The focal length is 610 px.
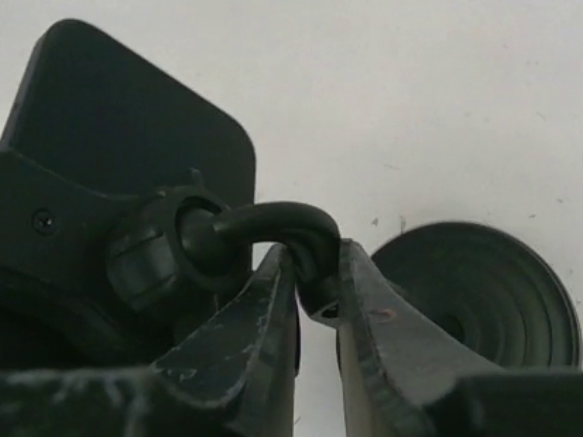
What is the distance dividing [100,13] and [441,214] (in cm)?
35.6

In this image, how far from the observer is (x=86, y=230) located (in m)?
0.141

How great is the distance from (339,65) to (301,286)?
0.977 feet

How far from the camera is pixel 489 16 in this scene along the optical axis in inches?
15.11

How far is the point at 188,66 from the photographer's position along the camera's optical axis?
1.497 ft

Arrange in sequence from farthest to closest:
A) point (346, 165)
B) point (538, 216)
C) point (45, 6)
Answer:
point (45, 6)
point (346, 165)
point (538, 216)

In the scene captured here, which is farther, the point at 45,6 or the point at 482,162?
the point at 45,6

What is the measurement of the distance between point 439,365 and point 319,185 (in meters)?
0.300

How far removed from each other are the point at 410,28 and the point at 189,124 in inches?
10.65

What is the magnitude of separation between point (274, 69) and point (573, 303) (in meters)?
0.248

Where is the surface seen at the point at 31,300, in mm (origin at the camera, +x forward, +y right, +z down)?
(134, -55, 17)

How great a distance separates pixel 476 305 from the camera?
0.981 ft

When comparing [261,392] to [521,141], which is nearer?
[261,392]

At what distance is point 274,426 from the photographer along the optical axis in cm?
9.0

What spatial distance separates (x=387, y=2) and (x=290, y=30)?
0.073 m

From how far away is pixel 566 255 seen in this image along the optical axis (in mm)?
305

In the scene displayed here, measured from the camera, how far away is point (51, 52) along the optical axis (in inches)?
5.96

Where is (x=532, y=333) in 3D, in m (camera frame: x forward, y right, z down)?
(0.285, 0.114, 0.054)

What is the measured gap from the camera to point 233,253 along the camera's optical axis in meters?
0.136

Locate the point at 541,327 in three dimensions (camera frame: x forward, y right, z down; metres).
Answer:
(0.285, 0.118, 0.051)

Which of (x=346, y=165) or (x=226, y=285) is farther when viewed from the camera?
(x=346, y=165)

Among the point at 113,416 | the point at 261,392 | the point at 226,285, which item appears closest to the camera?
the point at 113,416

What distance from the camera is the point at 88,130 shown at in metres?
0.154
